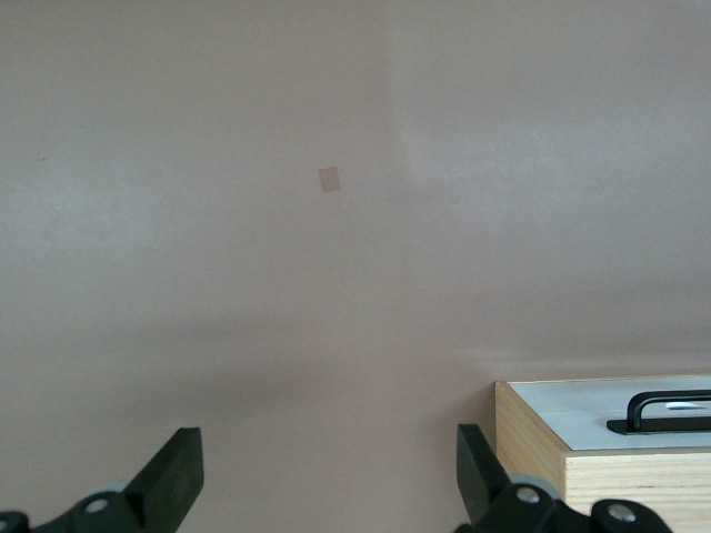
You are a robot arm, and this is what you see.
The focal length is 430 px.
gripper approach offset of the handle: 9 inches
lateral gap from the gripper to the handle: right by 12 inches
